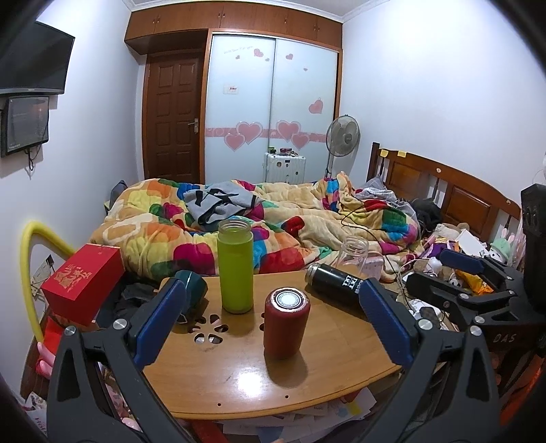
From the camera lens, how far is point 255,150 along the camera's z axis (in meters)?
2.243

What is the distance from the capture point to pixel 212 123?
79.30 inches

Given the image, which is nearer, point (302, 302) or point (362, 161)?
point (302, 302)

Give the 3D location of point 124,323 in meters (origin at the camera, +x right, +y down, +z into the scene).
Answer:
(-0.064, 0.044, 0.065)

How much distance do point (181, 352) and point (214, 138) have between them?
2.176m

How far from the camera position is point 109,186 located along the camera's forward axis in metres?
1.637

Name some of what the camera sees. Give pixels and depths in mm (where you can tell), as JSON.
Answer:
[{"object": "dark teal cup", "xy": [195, 288], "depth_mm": 363}, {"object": "red cup", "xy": [287, 322], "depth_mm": 243}, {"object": "clear glass jar", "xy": [353, 252]}, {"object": "round wooden table", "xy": [239, 382], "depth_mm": 247}, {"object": "red box", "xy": [82, 279]}, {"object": "green bottle", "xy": [235, 266], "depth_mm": 340}]

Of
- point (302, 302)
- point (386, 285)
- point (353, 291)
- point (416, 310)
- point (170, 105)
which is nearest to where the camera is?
point (302, 302)

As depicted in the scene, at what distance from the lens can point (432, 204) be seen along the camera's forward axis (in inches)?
39.23

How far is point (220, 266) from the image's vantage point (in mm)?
348

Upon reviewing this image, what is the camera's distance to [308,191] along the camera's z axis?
1258mm

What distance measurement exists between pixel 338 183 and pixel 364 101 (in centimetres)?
128.7

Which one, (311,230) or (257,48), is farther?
(257,48)

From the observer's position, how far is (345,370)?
0.268 meters

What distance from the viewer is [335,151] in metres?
1.907

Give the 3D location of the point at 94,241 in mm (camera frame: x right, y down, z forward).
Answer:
(-634, 74, 541)

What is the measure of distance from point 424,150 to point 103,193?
277.6 centimetres

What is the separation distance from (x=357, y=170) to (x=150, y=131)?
2.647m
